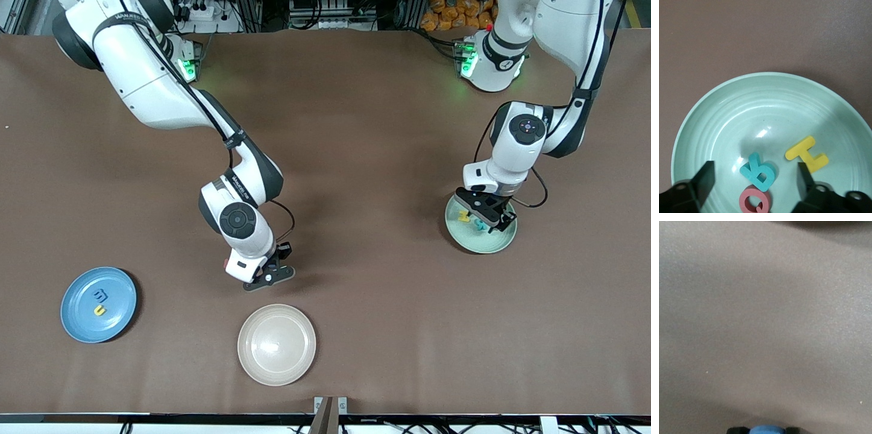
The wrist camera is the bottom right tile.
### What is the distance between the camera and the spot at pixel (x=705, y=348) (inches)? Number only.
6.1

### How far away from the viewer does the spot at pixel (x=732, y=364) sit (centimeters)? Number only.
15.5

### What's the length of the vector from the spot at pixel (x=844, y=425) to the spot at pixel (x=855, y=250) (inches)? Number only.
3.6

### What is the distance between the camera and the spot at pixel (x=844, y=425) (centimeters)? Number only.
15.2

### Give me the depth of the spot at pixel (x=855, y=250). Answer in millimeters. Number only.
146

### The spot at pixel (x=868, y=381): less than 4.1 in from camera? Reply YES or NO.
NO.

